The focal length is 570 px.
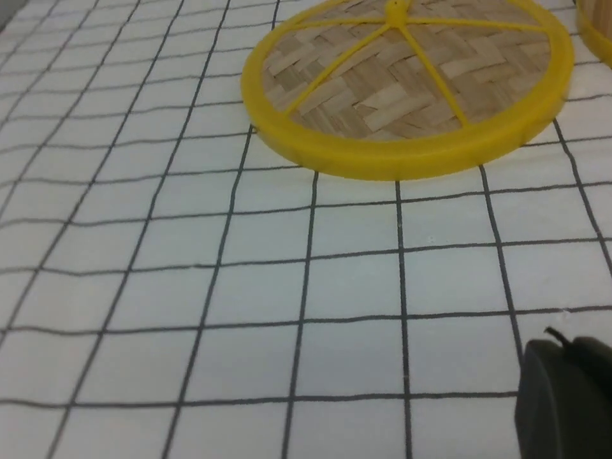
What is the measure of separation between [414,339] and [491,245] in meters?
0.067

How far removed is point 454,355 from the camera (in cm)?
23.9

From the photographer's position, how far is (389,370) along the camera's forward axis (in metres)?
0.239

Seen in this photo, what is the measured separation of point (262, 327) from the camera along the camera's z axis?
264mm

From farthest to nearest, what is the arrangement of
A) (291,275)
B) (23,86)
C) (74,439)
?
(23,86)
(291,275)
(74,439)

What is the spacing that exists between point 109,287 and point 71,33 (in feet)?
1.081

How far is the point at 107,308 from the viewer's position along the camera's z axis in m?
0.288

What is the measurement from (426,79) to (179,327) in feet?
0.652

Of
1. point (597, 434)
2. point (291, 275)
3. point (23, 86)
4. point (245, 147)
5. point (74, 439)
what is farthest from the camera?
point (23, 86)

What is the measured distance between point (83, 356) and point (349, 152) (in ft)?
0.556

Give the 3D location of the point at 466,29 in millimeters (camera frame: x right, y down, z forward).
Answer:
(103, -128, 365)

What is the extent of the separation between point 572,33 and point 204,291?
313 mm

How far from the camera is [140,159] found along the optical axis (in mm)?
376

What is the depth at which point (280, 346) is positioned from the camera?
25.5 cm

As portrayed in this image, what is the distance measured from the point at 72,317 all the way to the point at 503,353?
20.2cm

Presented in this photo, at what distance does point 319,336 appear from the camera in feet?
0.839

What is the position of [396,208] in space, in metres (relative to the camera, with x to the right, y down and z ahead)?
(0.049, -0.011, 0.306)

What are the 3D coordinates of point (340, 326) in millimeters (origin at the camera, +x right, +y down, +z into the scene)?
(16, 44, 258)

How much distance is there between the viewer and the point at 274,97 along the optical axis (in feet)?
1.202

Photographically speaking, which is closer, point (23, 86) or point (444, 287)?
point (444, 287)

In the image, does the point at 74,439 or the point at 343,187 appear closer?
the point at 74,439

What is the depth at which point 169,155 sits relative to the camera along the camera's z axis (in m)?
0.373

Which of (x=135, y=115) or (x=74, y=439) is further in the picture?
(x=135, y=115)
